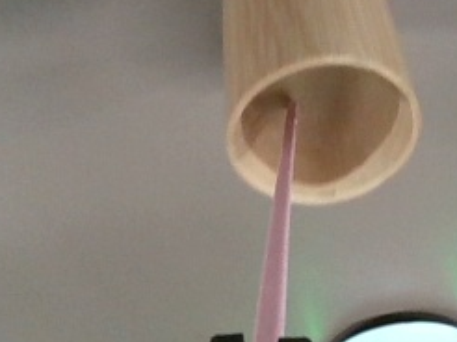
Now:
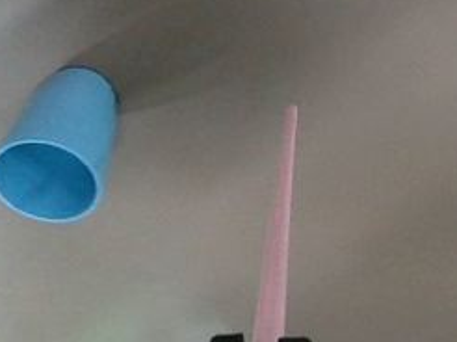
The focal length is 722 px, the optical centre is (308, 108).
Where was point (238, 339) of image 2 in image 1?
on the gripper
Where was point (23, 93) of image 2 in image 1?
out of view
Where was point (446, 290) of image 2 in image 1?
out of view
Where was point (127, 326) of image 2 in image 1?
out of view
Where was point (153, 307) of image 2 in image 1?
out of view
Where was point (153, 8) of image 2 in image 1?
out of view
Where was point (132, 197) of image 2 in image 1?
out of view
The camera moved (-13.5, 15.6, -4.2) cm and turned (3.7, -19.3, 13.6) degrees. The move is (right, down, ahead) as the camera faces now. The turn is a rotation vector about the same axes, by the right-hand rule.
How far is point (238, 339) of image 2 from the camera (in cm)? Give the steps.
In image 1: it moves with the camera, so can't triangulate
Estimated depth: about 15.9 cm
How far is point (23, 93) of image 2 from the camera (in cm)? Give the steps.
In image 1: out of view, so can't triangulate
Estimated depth: about 57.2 cm
